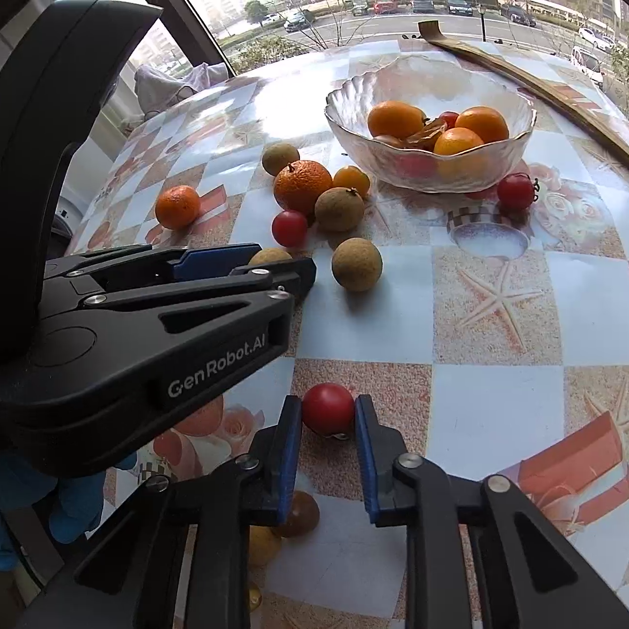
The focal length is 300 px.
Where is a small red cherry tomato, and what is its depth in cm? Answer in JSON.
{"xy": [327, 408], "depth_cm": 11.3}
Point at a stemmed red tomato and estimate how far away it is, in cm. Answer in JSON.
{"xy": [516, 191], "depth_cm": 12.4}
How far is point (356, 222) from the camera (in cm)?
15.4
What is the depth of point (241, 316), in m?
0.072
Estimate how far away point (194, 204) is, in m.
0.202
